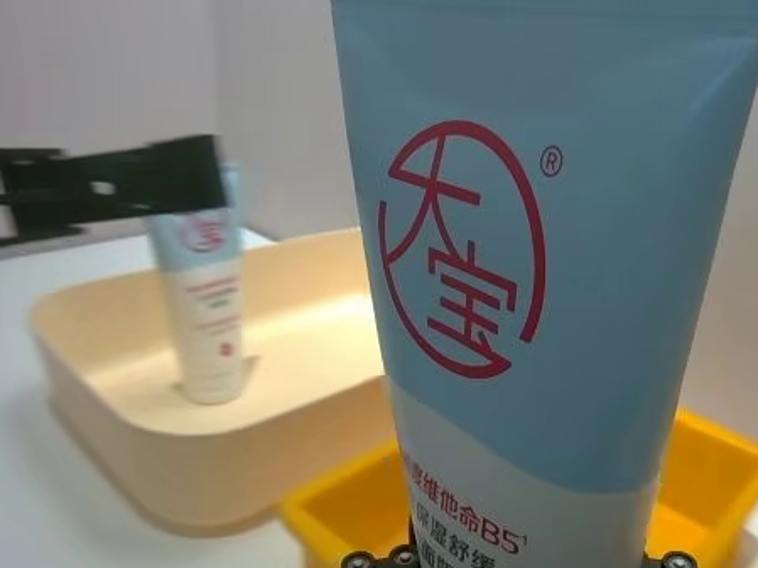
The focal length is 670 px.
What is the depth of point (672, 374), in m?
0.090
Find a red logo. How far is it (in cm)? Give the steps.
Pixel: (461, 333)
Opposite edges: (461, 120), (461, 374)
Span in pixels = 374 - 120 = 254 px
Physical span ~ 3.5 cm
Distance = focal length * physical span / span in pixels = 670 * 3.5 / 254 = 9.2 cm
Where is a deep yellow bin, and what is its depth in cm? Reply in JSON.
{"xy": [716, 472], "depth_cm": 41.7}
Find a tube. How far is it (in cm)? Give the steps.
Pixel: (194, 247)
Opposite edges: (163, 288), (239, 283)
Span in pixels = sqrt((239 - 163)**2 + (288 - 283)**2) = 76 px
Physical span ~ 5.3 cm
Distance = focal length * physical span / span in pixels = 670 * 5.3 / 76 = 46.7 cm
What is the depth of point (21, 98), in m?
0.694
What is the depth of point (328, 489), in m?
0.337
